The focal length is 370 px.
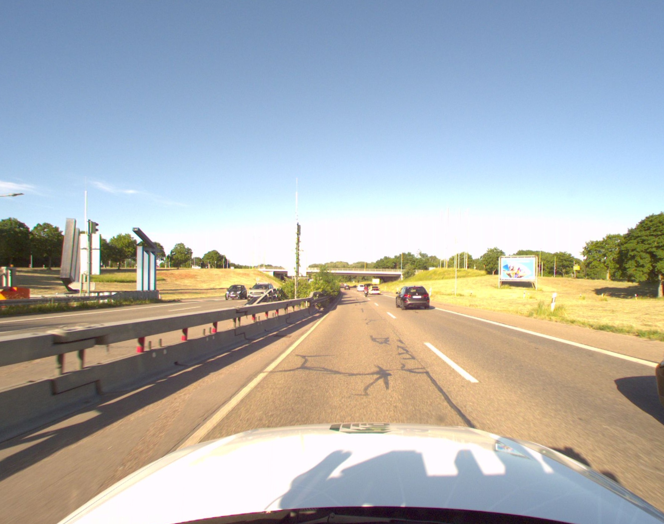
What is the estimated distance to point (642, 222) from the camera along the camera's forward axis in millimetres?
57110

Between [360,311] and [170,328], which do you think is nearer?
[170,328]

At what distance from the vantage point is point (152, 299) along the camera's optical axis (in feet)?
102

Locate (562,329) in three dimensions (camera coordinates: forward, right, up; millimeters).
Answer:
(11246, 7453, -2155)

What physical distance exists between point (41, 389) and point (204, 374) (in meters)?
2.32

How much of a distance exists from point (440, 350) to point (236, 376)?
4.52 metres

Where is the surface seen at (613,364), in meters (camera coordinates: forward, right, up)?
(6.31, 5.18, -1.85)

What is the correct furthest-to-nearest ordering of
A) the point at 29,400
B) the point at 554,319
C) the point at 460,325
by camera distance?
the point at 554,319 > the point at 460,325 > the point at 29,400

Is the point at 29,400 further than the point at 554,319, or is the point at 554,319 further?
the point at 554,319

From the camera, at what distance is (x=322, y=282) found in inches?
1355

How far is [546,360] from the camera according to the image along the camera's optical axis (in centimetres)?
678

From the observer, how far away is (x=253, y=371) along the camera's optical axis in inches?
258

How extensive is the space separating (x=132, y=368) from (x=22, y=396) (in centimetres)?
173

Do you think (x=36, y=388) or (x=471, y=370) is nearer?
(x=36, y=388)

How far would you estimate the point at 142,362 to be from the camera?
588 cm

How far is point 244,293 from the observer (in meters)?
38.7

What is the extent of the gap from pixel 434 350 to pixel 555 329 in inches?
231

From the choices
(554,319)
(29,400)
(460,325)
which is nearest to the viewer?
(29,400)

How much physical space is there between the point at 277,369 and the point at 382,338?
4.44 m

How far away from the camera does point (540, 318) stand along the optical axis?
15.1 meters

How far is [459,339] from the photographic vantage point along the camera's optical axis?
9865 mm

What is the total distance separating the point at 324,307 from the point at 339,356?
668 inches

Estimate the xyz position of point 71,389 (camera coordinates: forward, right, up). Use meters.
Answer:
(4.55, -3.13, -1.53)
